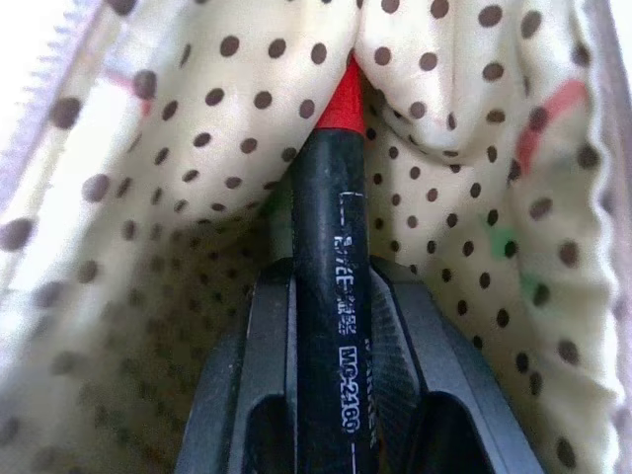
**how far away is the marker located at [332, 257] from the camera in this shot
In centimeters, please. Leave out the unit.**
8.2

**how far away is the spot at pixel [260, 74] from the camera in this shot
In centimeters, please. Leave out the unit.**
7.6

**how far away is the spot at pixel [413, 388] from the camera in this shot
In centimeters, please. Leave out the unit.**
6.0

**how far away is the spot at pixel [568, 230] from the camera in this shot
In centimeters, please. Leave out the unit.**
6.1

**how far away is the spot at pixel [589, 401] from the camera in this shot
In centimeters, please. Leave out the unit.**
6.0

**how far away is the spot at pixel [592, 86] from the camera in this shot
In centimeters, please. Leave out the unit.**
5.6

